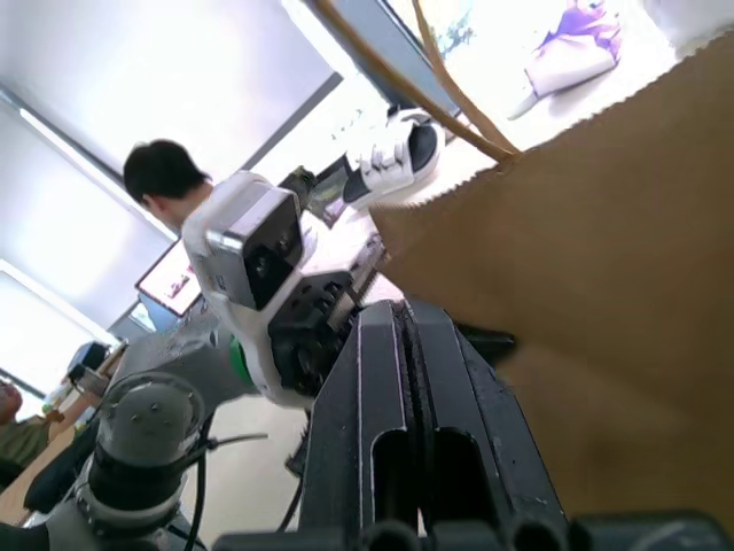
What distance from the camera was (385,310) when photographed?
89mm

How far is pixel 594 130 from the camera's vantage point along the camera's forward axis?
0.292 ft

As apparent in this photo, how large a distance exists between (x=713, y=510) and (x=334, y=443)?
0.371 ft

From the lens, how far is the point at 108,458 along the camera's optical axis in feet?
0.823

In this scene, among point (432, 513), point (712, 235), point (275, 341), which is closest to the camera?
point (432, 513)

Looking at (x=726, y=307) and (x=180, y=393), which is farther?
(x=180, y=393)

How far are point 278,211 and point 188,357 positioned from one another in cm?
11.2

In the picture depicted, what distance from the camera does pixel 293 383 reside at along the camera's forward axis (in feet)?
0.679

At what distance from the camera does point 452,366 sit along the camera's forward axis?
2.80 inches

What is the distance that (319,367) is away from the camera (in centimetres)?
20.1

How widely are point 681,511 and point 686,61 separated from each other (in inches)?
2.96

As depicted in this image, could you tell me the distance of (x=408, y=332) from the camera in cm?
8.1

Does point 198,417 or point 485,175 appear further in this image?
point 198,417

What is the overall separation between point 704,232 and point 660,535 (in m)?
0.064

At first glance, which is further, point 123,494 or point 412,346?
point 123,494

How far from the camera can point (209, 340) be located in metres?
0.240

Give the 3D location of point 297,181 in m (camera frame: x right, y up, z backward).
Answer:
(-0.028, 0.042, -0.199)

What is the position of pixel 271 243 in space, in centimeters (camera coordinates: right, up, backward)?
(-3.6, 1.3, -18.2)

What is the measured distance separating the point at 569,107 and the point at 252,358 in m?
0.460

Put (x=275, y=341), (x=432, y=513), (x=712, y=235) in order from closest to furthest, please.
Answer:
(x=432, y=513) < (x=712, y=235) < (x=275, y=341)

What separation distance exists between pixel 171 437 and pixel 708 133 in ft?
0.889

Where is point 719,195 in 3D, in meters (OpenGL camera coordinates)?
(0.066, 0.015, -0.083)

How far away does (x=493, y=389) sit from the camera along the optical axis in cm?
6.9
